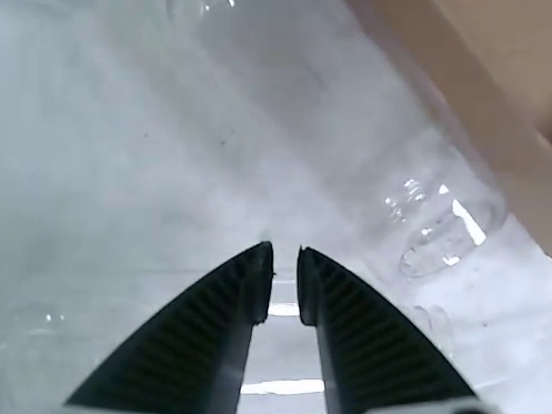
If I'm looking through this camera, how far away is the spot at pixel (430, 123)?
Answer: 15.4 cm.
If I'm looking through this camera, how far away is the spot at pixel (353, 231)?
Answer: 15.6 cm.
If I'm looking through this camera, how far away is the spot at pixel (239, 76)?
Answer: 14.9 cm.
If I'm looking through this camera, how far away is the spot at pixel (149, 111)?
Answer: 14.9 cm.
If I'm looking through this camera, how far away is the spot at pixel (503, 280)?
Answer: 16.0 cm.
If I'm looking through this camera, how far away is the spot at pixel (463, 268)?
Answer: 15.9 cm.
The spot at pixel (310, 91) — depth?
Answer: 15.0 cm.
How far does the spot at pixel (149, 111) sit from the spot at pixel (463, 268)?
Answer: 10.9 cm.
